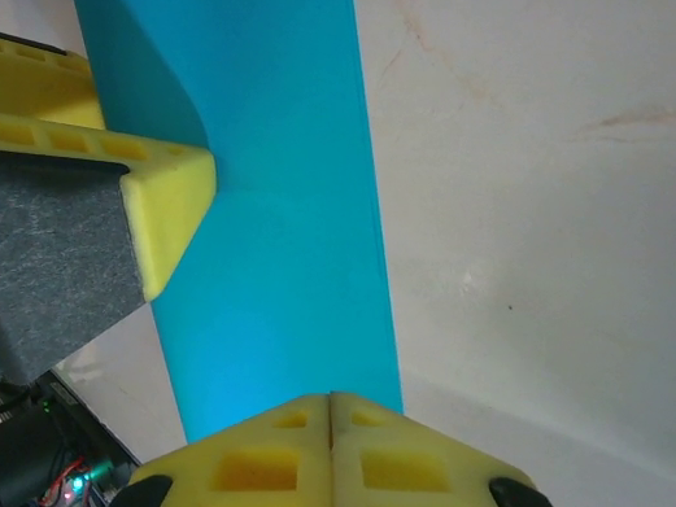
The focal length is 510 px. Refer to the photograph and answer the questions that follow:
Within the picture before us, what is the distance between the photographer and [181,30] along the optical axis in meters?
0.130

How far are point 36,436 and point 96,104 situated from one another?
0.310m

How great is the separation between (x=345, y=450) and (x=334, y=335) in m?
0.060

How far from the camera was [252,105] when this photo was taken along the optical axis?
0.410 ft

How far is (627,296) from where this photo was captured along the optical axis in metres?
0.082

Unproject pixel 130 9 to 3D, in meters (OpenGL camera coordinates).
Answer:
(-0.058, 0.068, -0.138)

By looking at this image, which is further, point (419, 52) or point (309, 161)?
point (309, 161)

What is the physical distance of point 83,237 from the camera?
0.343ft

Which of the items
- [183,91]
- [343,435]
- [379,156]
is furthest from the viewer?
[183,91]

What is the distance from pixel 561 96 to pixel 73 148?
3.86 inches

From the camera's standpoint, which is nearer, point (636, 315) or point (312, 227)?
point (636, 315)

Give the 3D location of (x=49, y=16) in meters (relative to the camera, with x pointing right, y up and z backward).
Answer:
(-0.119, 0.098, -0.202)

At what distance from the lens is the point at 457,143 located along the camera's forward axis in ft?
0.306

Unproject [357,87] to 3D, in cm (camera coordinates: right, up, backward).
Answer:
(0.4, 3.4, -10.5)

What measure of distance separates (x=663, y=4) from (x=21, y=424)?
440 mm

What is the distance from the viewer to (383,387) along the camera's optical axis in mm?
126

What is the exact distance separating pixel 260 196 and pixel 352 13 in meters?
0.051

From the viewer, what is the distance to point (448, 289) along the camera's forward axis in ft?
0.347

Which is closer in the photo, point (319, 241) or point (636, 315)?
point (636, 315)

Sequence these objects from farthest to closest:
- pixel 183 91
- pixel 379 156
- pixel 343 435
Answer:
1. pixel 183 91
2. pixel 379 156
3. pixel 343 435

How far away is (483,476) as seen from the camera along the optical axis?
65 millimetres

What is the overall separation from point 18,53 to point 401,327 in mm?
135

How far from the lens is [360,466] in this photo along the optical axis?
0.068m
